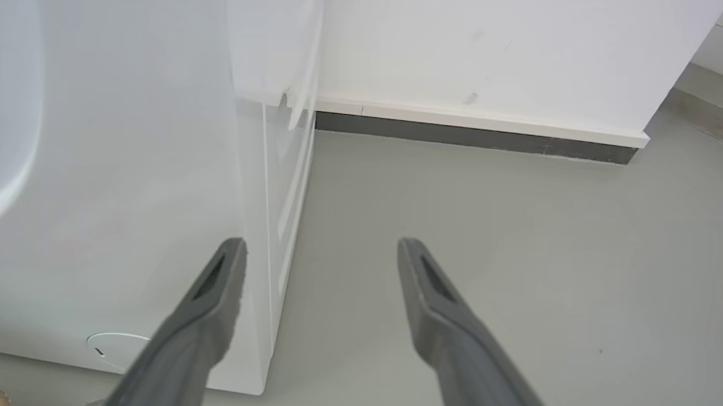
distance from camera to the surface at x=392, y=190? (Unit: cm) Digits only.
74.2
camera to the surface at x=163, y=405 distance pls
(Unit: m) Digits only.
0.059
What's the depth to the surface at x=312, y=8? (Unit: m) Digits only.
0.460
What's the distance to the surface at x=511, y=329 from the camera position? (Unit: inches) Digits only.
21.4
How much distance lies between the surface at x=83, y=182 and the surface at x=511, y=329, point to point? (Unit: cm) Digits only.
53.3
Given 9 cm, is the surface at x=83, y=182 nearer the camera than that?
No
